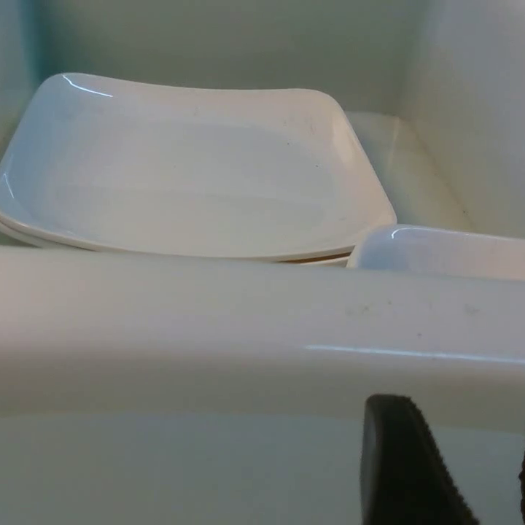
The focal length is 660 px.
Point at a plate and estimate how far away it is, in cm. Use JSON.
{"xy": [150, 168], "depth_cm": 42.3}
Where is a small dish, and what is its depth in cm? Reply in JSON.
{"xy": [413, 249], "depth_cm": 31.1}
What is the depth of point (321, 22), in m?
0.532
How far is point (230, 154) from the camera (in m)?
0.446
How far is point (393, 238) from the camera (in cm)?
31.0
